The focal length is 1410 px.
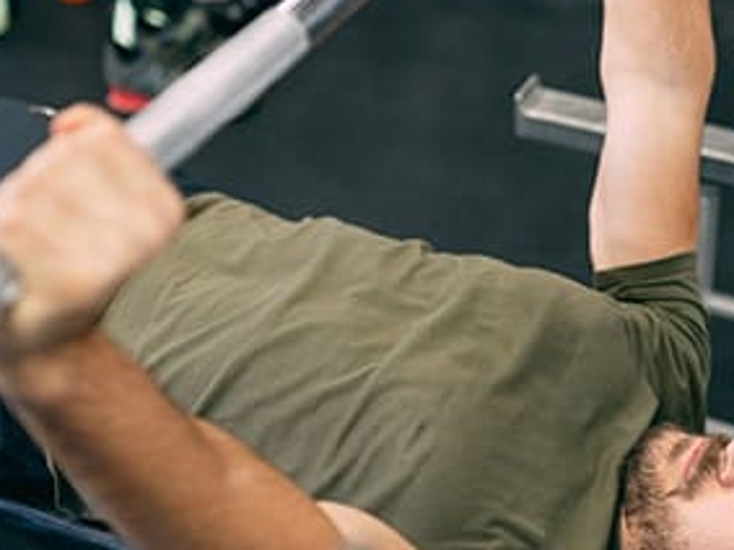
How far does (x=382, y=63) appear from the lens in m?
3.51

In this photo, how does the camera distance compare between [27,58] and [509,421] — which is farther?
[27,58]

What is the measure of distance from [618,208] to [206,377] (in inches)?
21.3

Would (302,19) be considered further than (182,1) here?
No

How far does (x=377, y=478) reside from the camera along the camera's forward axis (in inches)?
59.3

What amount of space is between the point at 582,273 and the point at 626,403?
3.83ft

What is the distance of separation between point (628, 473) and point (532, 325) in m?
0.20

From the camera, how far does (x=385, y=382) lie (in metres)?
1.58

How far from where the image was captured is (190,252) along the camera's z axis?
6.07 feet

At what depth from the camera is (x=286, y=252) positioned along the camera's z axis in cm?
181

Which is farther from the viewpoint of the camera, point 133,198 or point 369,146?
point 369,146

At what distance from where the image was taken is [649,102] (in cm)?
175

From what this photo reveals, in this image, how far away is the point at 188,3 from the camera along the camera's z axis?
3.41m

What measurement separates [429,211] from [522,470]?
1.53 m

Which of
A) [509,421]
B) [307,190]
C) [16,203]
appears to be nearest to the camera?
[16,203]

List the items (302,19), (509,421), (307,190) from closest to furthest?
(302,19) < (509,421) < (307,190)

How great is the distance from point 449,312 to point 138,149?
2.49 feet

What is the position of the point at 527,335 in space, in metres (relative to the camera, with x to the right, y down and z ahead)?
(0.18, 0.07, 1.61)

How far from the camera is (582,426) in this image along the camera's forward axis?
158 centimetres

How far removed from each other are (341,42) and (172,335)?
1976mm

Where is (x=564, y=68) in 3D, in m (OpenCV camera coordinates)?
(0.47, -0.50, 3.39)

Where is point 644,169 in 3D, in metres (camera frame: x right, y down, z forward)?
(0.34, -0.13, 1.72)

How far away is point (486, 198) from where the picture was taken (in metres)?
3.03
